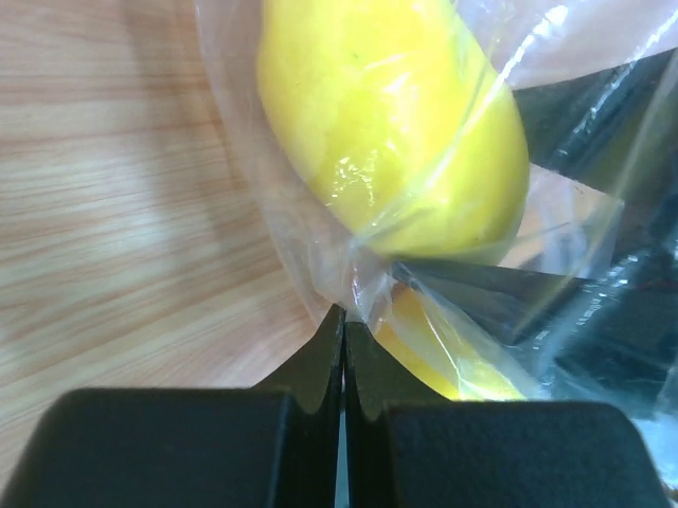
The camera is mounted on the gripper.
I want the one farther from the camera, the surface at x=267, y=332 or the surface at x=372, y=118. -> the surface at x=267, y=332
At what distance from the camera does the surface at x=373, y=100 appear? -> 11.4 centimeters
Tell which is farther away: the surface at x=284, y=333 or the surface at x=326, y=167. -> the surface at x=284, y=333
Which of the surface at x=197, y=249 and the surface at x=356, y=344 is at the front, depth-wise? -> the surface at x=356, y=344
